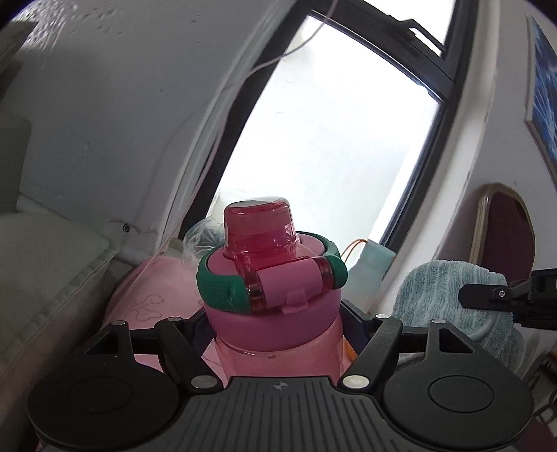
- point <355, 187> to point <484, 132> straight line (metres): 0.38
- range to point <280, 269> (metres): 0.09
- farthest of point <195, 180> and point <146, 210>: point <195, 180>
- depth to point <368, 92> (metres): 0.53
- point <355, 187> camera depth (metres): 0.59
